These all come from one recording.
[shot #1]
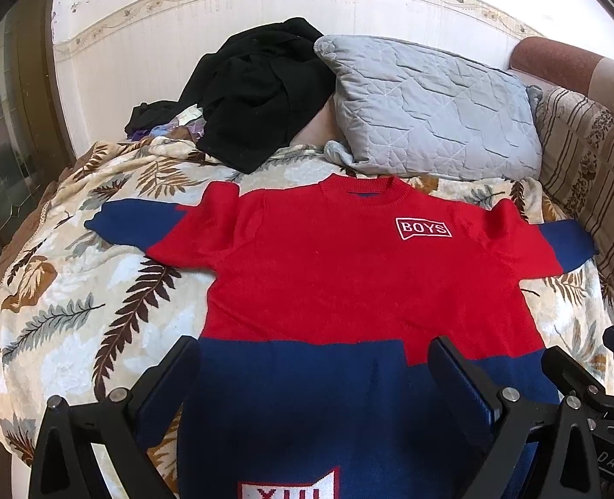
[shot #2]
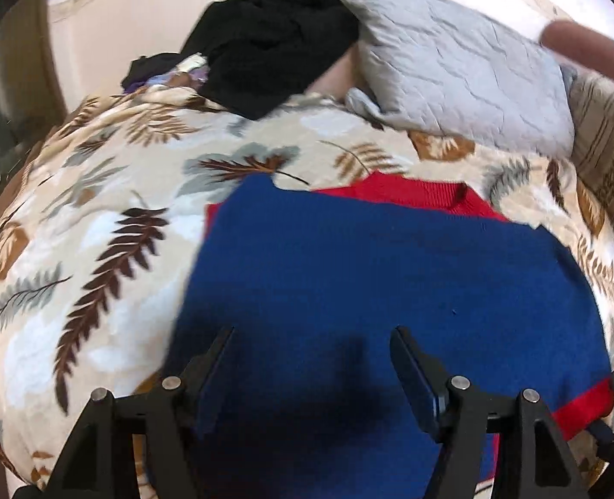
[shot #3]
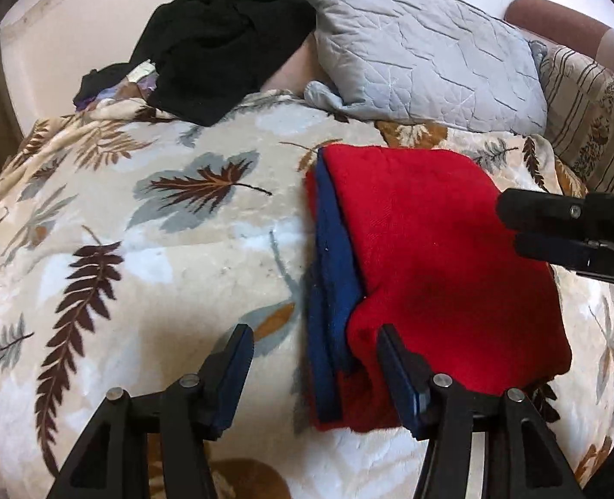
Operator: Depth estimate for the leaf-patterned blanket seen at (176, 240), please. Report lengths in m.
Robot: The depth is 0.21 m.
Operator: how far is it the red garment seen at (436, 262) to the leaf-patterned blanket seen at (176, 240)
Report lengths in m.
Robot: It's about 0.20 m.
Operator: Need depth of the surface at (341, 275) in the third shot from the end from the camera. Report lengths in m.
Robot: About 0.30 m from the camera.
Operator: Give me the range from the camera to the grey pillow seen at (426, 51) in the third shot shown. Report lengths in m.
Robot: Depth: 0.32 m.
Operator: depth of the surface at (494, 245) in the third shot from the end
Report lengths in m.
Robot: Approximately 0.34 m.
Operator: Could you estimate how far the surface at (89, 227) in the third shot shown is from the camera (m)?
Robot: About 0.20 m from the camera.
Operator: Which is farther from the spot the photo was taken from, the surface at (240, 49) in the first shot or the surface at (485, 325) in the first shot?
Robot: The surface at (240, 49) in the first shot is more distant.
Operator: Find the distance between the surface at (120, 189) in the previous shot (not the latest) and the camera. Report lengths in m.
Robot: 0.26 m, roughly.
